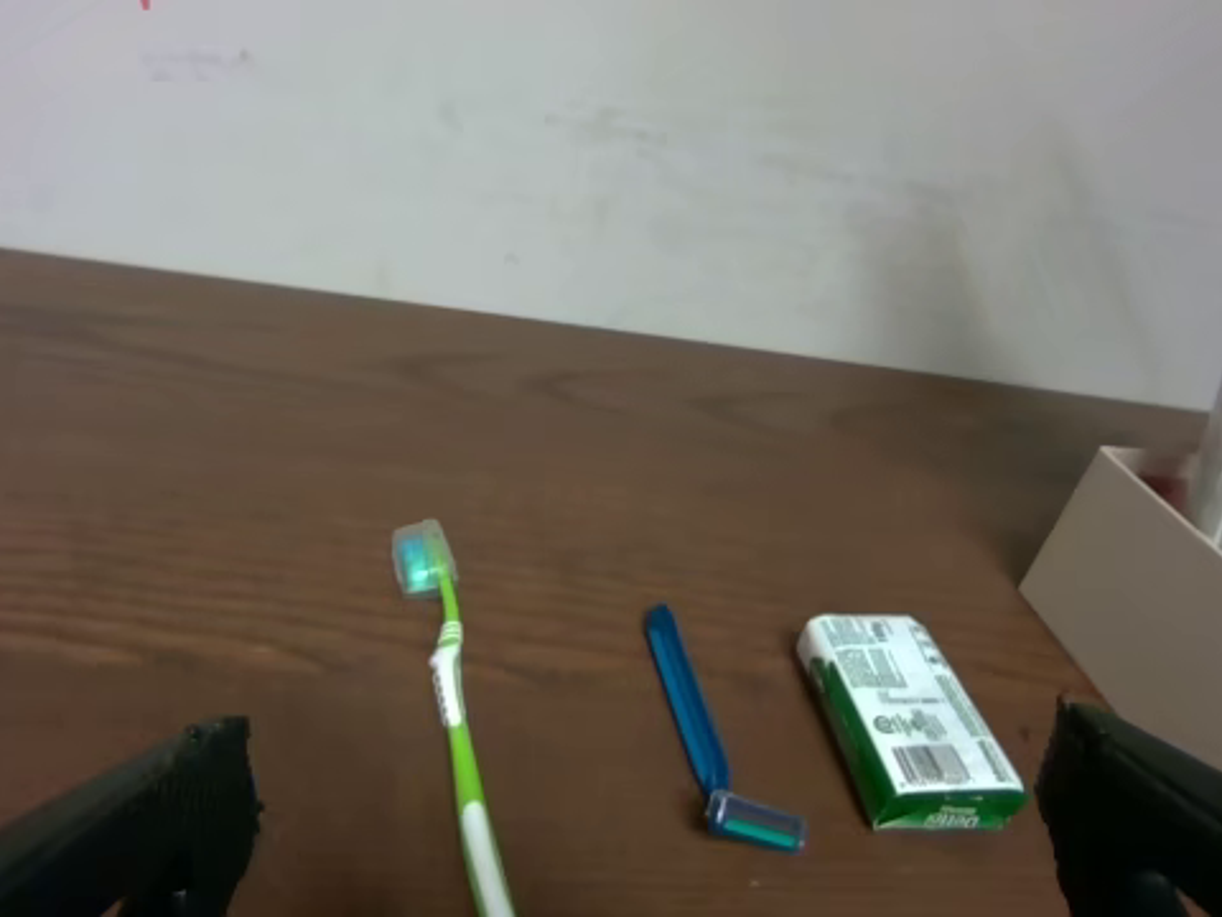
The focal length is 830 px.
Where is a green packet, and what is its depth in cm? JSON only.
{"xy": [935, 778], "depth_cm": 28.5}
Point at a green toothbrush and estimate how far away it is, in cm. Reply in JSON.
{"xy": [426, 569], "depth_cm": 34.5}
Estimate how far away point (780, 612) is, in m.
0.385
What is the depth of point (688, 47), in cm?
51.7
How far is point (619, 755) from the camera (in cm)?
29.9
